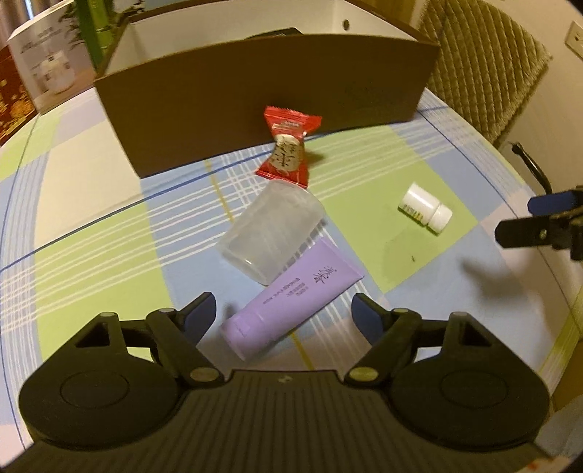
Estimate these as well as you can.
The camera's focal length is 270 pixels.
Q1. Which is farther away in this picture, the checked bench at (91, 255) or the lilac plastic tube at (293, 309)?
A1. The checked bench

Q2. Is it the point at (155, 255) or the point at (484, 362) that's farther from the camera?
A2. The point at (155, 255)

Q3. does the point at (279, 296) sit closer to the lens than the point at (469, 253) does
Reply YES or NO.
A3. YES

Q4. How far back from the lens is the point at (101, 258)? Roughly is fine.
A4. 0.20 m

